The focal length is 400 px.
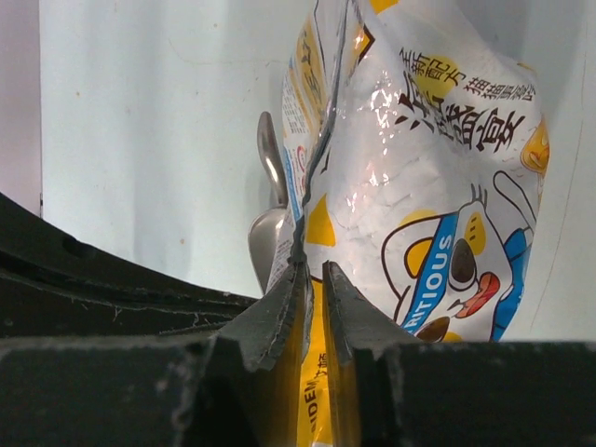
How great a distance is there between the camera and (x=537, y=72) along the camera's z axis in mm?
323

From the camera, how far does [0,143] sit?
2.010 feet

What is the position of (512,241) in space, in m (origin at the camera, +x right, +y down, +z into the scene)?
(0.121, 0.010, 0.220)

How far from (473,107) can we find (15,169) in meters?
0.69

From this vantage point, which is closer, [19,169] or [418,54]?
[418,54]

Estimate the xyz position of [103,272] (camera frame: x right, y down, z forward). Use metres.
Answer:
(-0.057, 0.014, 0.120)

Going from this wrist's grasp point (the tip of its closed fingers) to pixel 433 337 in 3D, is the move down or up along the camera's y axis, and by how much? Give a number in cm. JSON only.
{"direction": "down", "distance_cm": 4.6}

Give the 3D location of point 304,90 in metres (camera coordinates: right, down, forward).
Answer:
(0.003, -0.066, 0.198)

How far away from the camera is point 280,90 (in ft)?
1.40

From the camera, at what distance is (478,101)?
19.2 centimetres

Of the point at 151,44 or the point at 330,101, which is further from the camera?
the point at 151,44

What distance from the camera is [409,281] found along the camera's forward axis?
18.1cm

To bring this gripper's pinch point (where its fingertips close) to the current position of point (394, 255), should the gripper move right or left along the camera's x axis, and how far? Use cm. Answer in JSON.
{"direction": "right", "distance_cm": 3.7}

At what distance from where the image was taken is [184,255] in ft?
1.70

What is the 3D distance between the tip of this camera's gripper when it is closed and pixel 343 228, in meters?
0.03

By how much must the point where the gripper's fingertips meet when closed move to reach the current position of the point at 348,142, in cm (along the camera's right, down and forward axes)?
(1.4, -4.8, 0.3)

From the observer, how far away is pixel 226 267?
0.49 metres

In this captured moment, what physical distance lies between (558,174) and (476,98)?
194mm

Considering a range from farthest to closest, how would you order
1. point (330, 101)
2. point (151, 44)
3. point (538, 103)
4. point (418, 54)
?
1. point (151, 44)
2. point (538, 103)
3. point (418, 54)
4. point (330, 101)

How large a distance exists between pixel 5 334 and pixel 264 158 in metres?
0.32

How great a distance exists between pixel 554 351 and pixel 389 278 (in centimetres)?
14.7

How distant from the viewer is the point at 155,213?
0.53 m

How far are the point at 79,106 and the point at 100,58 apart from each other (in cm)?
7.5

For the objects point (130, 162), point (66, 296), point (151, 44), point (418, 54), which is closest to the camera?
point (66, 296)

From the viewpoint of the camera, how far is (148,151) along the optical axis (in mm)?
515

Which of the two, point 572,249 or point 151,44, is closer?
point 572,249

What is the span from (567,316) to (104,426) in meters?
0.41
